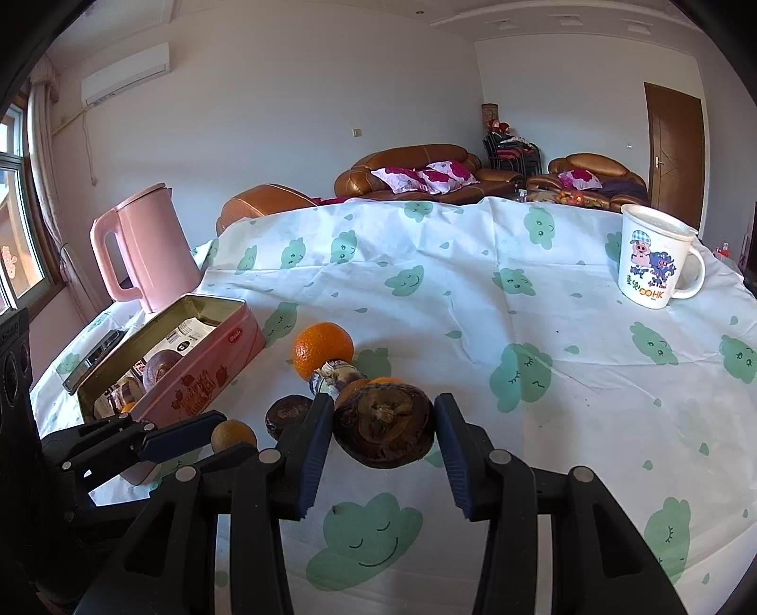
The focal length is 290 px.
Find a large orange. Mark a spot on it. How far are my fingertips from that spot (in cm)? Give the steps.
Where the fingertips would meet: pixel (384, 406), depth ≈ 12.9 cm
Large orange: pixel (319, 342), depth ≈ 19.8 cm
Ahead = object depth - fingertip depth = 19.8 - 12.9 = 6.9 cm
Right of the fingertips ≈ -4.4 cm
Down from the fingertips ≈ -2.5 cm
Distance = √(ahead² + right² + down²) = √(6.9² + (-4.4)² + (-2.5)²) = 8.6 cm
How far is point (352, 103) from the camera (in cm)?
233.4
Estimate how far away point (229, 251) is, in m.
0.488
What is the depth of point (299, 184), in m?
2.395
